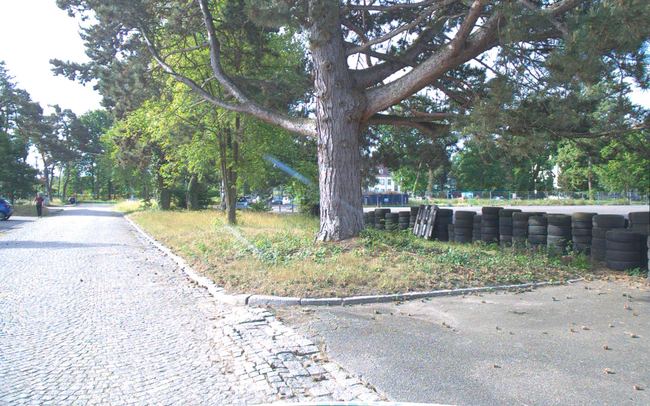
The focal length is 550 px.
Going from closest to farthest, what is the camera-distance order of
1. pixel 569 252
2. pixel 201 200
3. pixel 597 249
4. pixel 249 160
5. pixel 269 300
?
1. pixel 269 300
2. pixel 597 249
3. pixel 569 252
4. pixel 249 160
5. pixel 201 200

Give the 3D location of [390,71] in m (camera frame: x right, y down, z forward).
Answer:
(1.49, -3.01, 13.44)

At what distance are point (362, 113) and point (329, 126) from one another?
76cm

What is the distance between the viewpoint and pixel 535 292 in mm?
8407

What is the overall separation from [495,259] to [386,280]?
9.24 feet

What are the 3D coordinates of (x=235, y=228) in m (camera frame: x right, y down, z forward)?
(-3.37, 0.96, 19.34)

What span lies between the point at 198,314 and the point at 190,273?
4266mm

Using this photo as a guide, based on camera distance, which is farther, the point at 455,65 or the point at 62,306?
the point at 455,65

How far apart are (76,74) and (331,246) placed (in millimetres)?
31884

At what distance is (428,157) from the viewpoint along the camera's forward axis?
18.1 meters

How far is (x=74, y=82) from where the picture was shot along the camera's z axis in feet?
120

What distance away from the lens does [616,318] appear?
6641 mm

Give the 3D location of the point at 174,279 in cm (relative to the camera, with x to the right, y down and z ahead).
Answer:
(-301, 147, 1059)

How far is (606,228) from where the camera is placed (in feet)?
40.5

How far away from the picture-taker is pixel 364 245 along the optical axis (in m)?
10.9

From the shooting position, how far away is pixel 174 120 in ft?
68.5

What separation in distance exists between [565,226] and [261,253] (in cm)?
753

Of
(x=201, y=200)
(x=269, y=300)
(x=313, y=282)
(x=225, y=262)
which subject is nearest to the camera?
(x=269, y=300)

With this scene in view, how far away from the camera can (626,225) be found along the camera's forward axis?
508 inches

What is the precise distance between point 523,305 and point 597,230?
6.23 m

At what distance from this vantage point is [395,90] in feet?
37.3

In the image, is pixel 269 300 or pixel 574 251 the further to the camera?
pixel 574 251
